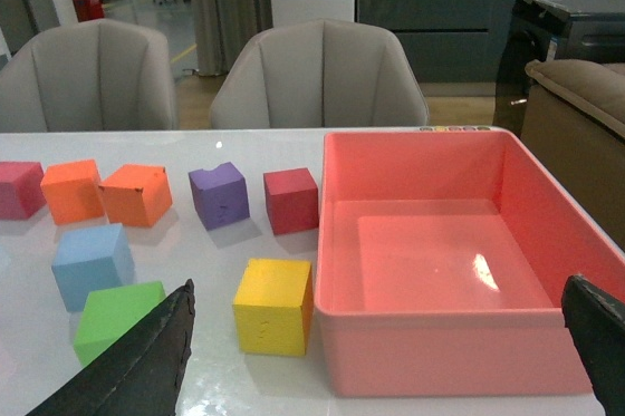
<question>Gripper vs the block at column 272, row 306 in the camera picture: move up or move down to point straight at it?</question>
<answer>down</answer>
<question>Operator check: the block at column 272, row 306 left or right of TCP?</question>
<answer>left</answer>
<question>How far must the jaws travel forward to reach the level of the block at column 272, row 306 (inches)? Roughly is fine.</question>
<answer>8</answer>
